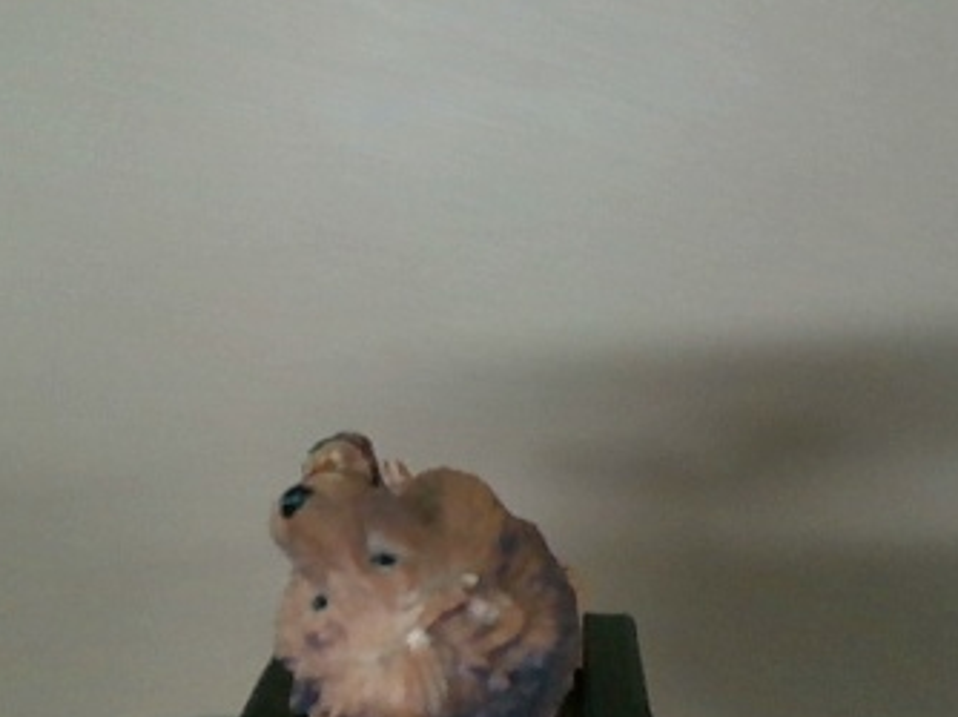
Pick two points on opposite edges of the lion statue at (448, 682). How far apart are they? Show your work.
True size ≈ 3.2 cm
Edge pixels: (294, 687), (575, 678)
Apparent size = √((575 − 294)² + (687 − 678)²) = 281 px
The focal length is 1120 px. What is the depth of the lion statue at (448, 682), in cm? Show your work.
Distance from the camera = focal length × true size ÷ apparent size = 1120 × 3.2 ÷ 281 = 12.8 cm
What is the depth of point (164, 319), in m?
0.285
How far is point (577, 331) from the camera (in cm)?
27.3
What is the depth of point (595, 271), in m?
0.271
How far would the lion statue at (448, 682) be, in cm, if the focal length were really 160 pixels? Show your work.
Distance from the camera = focal length × true size ÷ apparent size = 160 × 3.2 ÷ 281 = 1.8 cm
